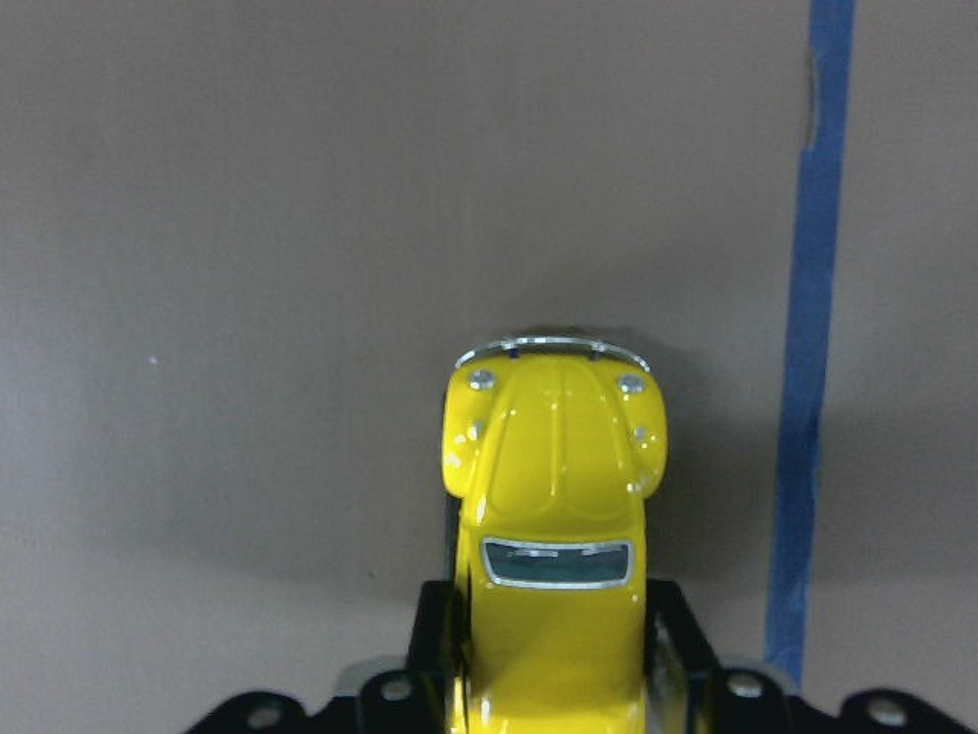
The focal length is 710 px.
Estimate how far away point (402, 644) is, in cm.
17.3
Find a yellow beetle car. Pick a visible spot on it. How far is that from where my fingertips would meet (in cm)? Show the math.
Where the fingertips would meet: at (548, 623), depth ≈ 16.0 cm
Yellow beetle car: at (555, 419), depth ≈ 14.3 cm
Forward = object depth - fingertip depth = 14.3 - 16.0 = -1.7 cm
Right of the fingertips ≈ 0.0 cm
Down from the fingertips ≈ -4.8 cm
Straight-line distance = √(forward² + right² + down²) = √((-1.7)² + 0.0² + (-4.8)²) = 5.1 cm
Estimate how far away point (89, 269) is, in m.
0.159
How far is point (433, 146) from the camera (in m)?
0.157
